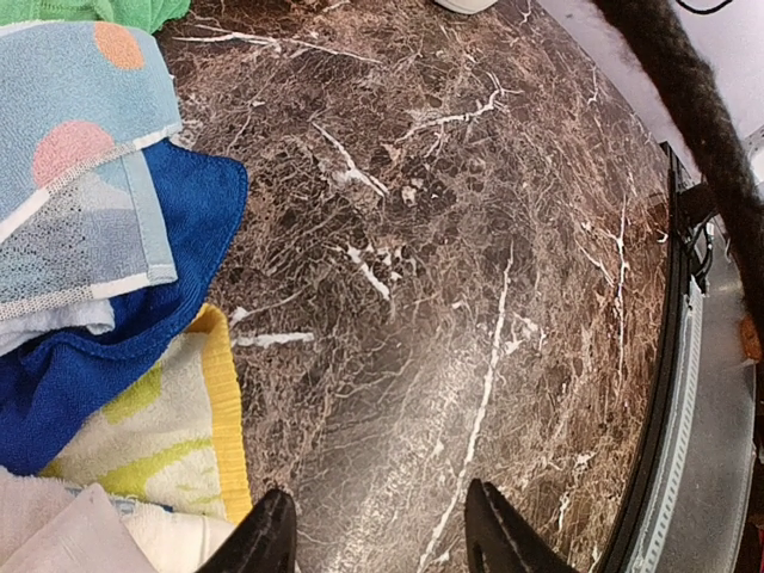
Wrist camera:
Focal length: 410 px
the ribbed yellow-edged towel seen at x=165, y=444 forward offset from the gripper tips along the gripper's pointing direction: 5.2 centimeters.
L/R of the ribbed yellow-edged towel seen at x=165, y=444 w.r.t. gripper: Left.
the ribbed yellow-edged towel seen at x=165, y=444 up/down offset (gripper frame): 4.0 centimeters down.
